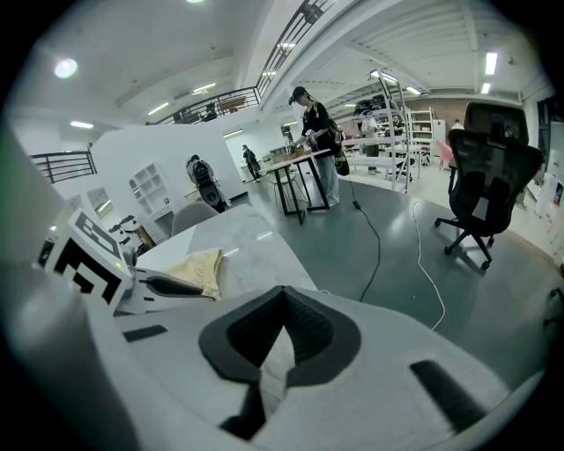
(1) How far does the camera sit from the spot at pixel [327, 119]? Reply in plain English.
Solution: 1.25 m from the camera.
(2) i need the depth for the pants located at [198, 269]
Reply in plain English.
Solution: Depth: 0.22 m.
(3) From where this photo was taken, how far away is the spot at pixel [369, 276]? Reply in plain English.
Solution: It's roughly 0.84 m from the lens.
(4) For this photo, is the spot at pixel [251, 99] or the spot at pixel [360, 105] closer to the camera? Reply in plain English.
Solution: The spot at pixel [360, 105] is in front.
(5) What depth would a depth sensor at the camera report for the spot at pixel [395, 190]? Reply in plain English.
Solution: Maybe 1.68 m.
